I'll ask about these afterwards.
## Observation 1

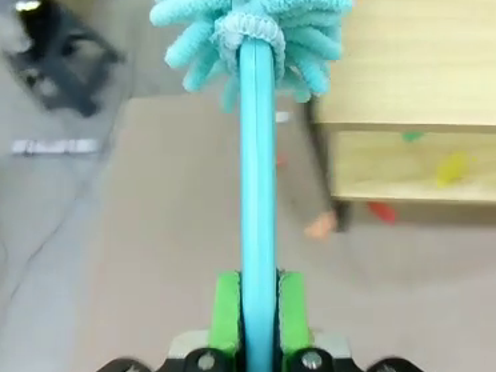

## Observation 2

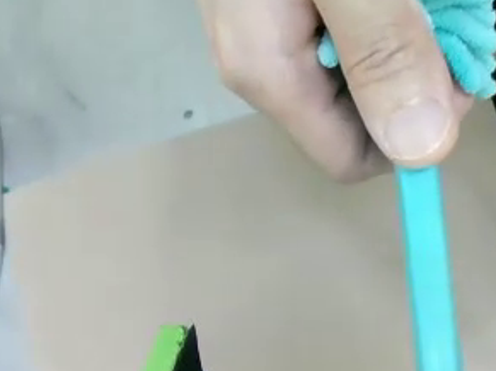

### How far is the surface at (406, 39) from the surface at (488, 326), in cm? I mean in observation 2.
31.3

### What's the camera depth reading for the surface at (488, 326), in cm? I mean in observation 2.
38.5

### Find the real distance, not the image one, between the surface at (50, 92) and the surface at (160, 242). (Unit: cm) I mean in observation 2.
126.2

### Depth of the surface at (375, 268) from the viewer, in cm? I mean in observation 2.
41.4

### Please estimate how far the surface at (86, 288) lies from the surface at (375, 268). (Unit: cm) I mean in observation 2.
22.1

